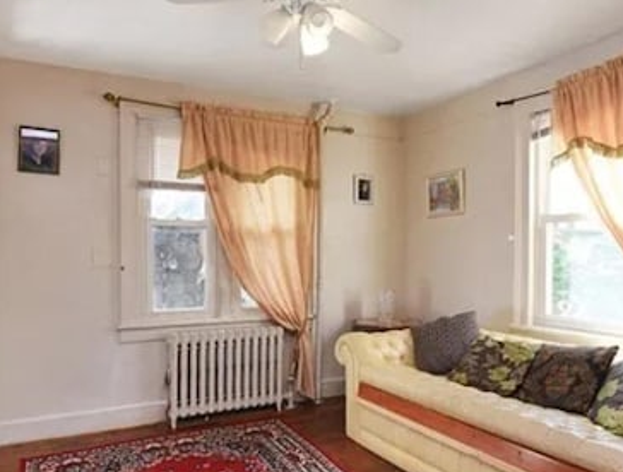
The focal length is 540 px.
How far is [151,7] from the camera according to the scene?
108 inches

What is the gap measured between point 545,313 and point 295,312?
71.0 inches

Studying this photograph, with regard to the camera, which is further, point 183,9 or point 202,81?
point 202,81

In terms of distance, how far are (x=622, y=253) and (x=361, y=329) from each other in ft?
6.16

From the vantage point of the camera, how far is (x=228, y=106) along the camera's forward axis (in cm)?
406

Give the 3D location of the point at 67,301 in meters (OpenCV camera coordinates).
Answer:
(-1.61, 0.44, 3.57)

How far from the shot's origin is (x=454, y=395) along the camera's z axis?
8.86 ft

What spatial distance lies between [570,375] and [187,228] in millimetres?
2682

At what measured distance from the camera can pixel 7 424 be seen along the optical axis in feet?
11.1

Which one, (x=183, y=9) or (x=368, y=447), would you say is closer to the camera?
(x=183, y=9)

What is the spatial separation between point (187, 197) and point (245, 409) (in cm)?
164

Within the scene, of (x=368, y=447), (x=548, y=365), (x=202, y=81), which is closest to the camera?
(x=548, y=365)

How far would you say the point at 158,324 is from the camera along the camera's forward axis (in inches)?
150

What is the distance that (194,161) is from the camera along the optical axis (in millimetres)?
3885

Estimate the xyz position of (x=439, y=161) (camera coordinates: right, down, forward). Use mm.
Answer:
(1028, -590, 4323)

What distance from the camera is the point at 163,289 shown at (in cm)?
388

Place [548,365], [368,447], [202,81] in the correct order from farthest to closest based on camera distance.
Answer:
[202,81]
[368,447]
[548,365]

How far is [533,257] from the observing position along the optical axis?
11.5ft

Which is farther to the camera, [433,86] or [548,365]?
[433,86]

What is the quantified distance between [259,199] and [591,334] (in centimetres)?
243

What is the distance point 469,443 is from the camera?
2472 mm

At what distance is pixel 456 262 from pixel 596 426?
1989mm

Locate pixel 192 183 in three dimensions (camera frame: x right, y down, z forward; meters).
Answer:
(-0.87, -0.37, 3.98)
